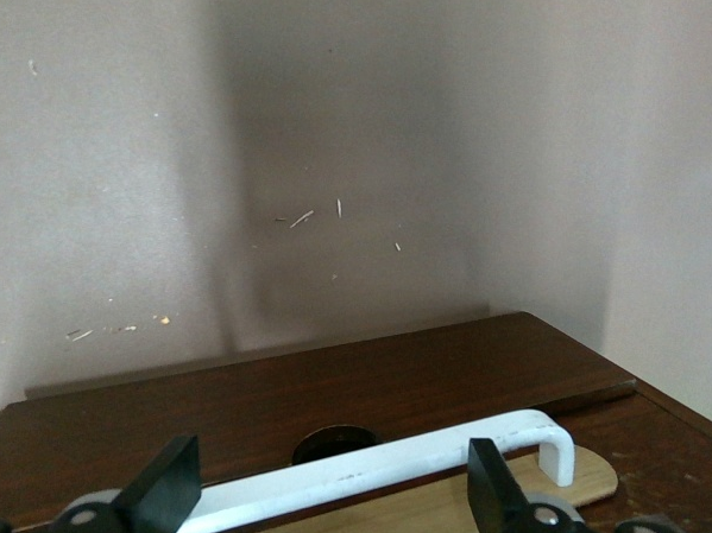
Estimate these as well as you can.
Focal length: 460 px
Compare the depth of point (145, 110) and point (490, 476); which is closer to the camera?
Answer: point (490, 476)
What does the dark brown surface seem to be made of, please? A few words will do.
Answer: Dark stained wood
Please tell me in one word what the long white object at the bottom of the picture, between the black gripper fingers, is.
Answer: Handle
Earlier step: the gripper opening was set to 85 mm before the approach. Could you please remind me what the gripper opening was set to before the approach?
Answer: The gripper opening was set to 85 mm.
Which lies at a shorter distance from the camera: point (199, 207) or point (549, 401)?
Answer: point (549, 401)
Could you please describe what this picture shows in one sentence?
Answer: A robot gripper's dark fingers are at a white handle attached to a light wooden board, above a dark brown wooden surface beside a scuffed, pale wall.
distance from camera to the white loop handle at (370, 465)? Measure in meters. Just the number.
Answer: 0.153
